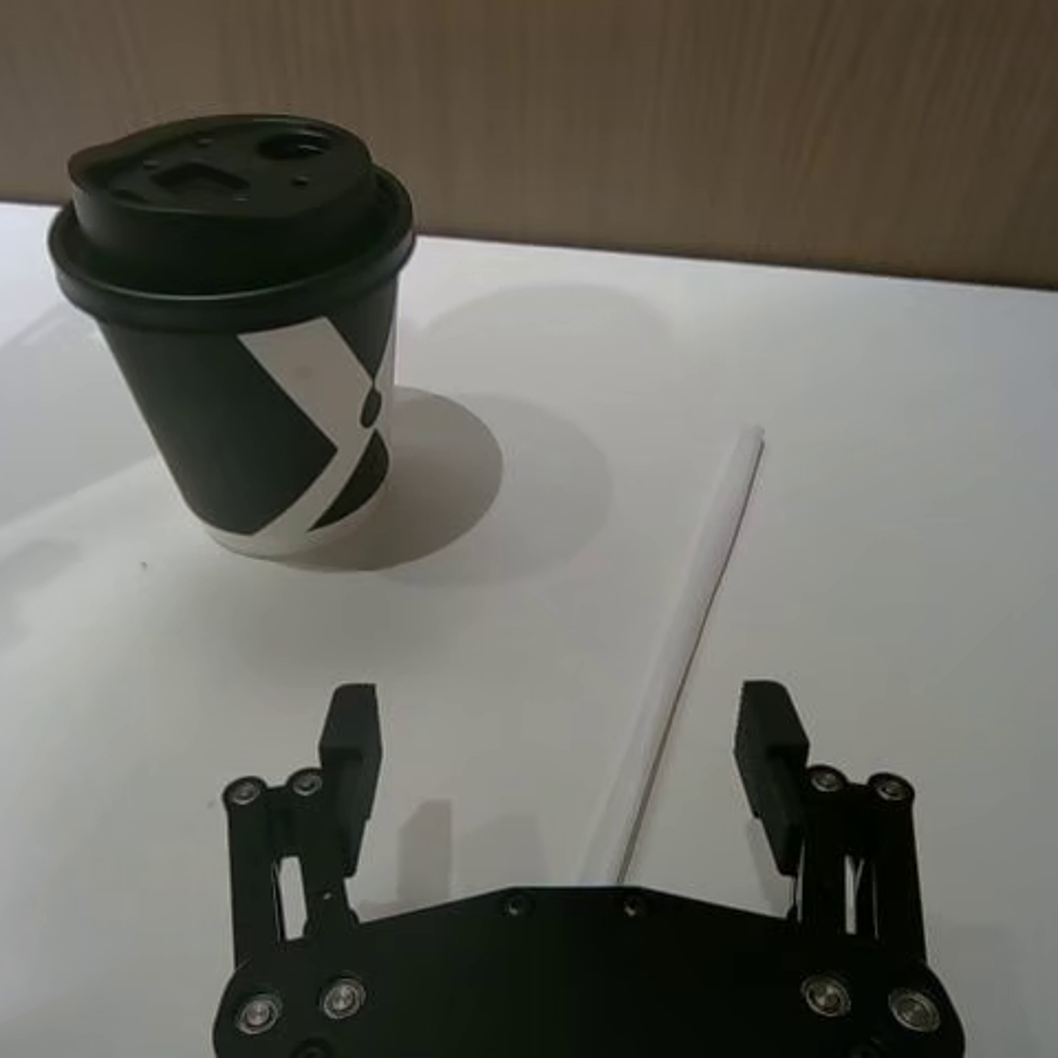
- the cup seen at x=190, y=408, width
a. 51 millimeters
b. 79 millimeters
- b. 79 millimeters
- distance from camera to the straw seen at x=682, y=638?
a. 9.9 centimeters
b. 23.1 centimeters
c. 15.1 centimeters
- b. 23.1 centimeters
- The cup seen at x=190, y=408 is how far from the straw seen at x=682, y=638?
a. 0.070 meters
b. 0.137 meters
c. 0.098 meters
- b. 0.137 meters
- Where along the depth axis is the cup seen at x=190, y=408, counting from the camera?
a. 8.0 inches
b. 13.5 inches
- a. 8.0 inches
